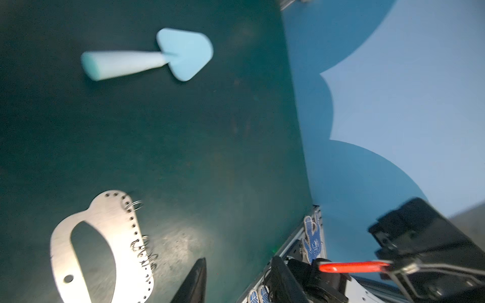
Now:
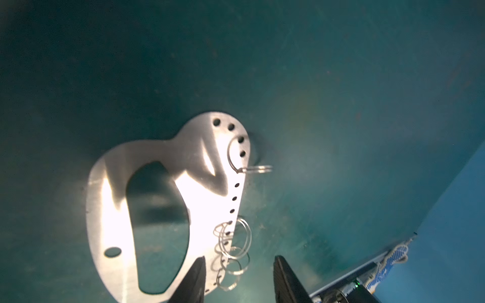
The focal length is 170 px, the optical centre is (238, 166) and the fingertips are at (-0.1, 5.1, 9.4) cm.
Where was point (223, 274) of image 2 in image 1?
[152, 280]
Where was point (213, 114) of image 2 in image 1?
[104, 192]
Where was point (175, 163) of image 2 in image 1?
[93, 218]
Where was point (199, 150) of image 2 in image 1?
[103, 209]
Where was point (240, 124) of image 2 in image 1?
[121, 191]
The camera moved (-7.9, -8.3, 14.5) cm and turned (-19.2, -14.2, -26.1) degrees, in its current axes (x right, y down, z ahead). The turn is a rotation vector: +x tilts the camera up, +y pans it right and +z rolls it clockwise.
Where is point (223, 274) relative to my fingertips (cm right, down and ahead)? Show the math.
In image 1: (152, 280)
Lens distortion: small
Without the rotation = (152, 280) rotated by (19.2, 14.2, 26.1) degrees = (184, 176)
Disparity in y = 176 - 274 = -98 px
Pixels from centre = 176 - 166 = 10 px
Depth = (focal length × move down - pixels from centre × move ahead) / disparity = (170 × (-8.3) - 10 × 14.5) / (-98) = (-1411 - 145) / (-98) = -1556 / (-98) = 15.9 cm
Right of the camera ≈ -1.5 cm
Down from the camera ≈ 9.4 cm
From the fingertips = (right, down, depth) - fingertips = (-1.5, 9.4, 15.9) - (-0.1, 5.1, 9.4) = (-1.4, 4.3, 6.5) cm
Would the fingertips close on that exact spot? no
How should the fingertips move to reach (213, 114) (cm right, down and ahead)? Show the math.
In image 1: (104, 192)
Lens distortion: small
Without the rotation = (104, 192) rotated by (19.2, 14.2, 26.1) degrees = (170, 89)
Disparity in x = 170 - 213 = -43 px
Pixels from centre = 170 - 238 = -68 px
Depth = (focal length × move right - pixels from centre × move ahead) / disparity = (170 × (-7.9) - (-68) × 14.5) / (-43) = (-1343 - (-986)) / (-43) = -357 / (-43) = 8.3 cm
Right of the camera = (x - centre x) × depth / focal length = (213 - 238) × 8.3 / 170 = -1.2 cm
Down from the camera = (y - centre y) × depth / focal length = (114 - 166) × 8.3 / 170 = -2.5 cm
From the fingertips = (right, down, depth) - fingertips = (-1.2, -2.5, 8.3) - (-0.1, 5.1, 9.4) = (-1.1, -7.6, -1.1) cm
Would the fingertips close on that exact spot? no
